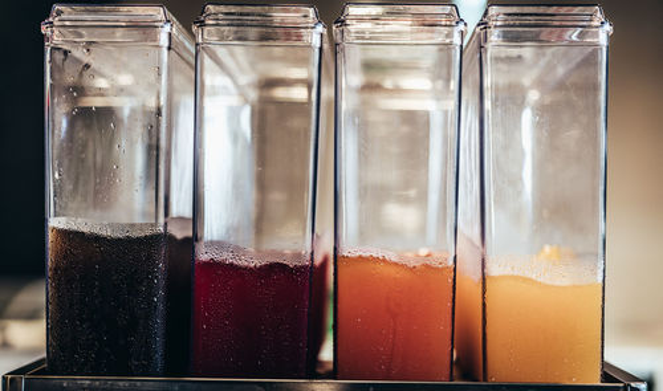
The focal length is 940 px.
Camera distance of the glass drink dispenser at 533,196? 77.9 centimetres.
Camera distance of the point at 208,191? 78.3 centimetres.
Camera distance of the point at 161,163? 78.1 centimetres.
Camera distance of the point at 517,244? 77.6 centimetres.
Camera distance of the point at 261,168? 77.7 centimetres.
